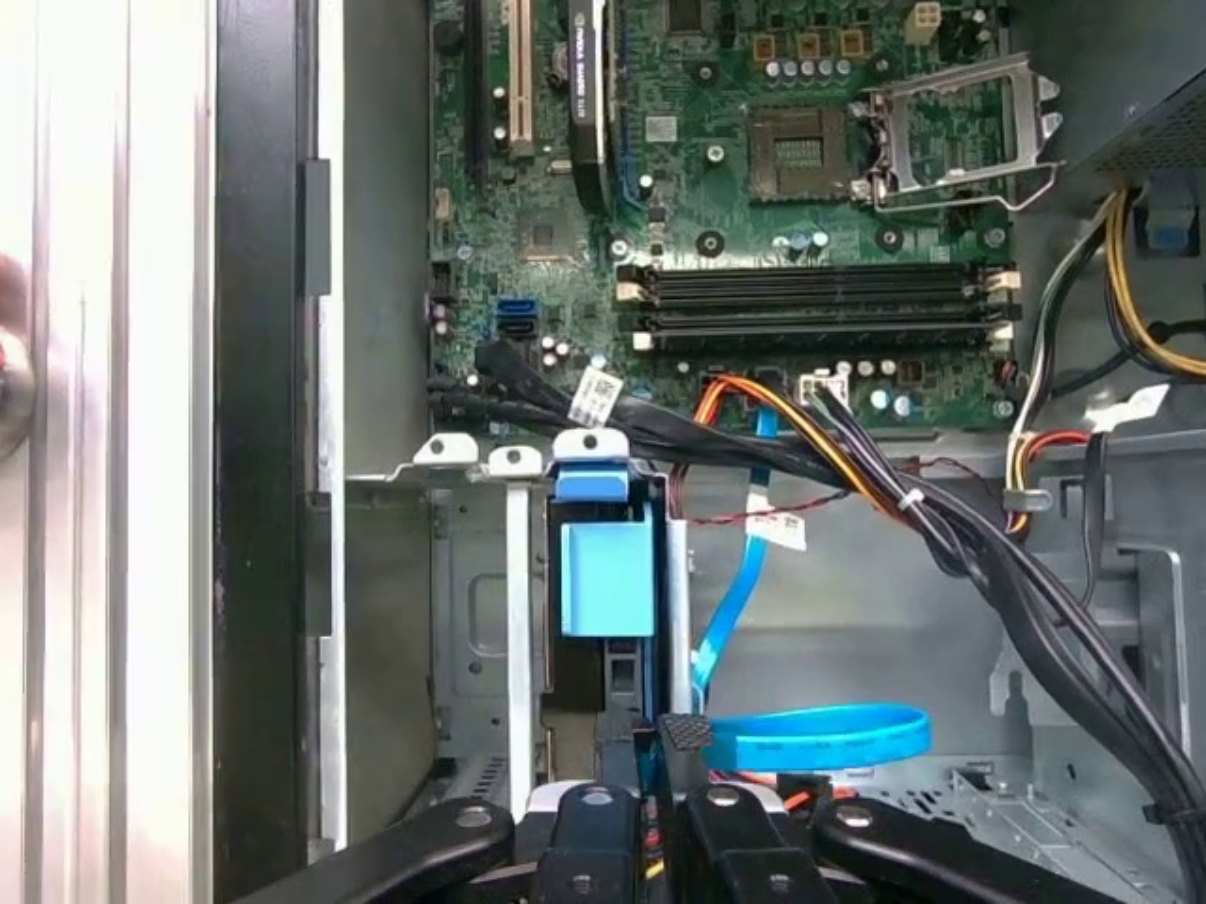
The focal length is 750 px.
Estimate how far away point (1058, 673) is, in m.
0.201
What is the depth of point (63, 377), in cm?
35.0
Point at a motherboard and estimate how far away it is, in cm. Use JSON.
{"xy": [664, 177], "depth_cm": 31.8}
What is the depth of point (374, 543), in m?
0.256
